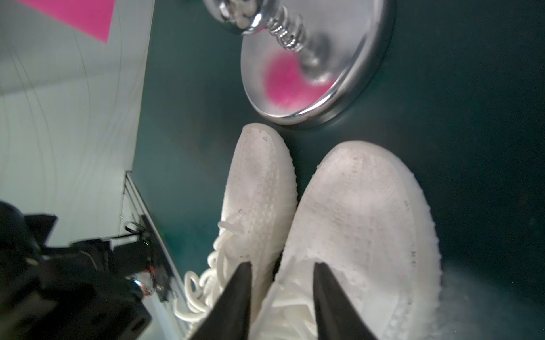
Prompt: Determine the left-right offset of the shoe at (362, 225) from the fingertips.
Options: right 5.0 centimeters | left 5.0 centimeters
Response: right 5.0 centimeters

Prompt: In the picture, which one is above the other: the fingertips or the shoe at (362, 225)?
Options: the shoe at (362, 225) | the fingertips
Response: the shoe at (362, 225)

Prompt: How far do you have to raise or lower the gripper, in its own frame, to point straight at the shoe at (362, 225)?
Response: Up 0.9 centimeters

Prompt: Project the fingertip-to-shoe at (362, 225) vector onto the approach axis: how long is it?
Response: 2.4 centimeters

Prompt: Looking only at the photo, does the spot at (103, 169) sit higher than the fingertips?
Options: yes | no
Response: yes

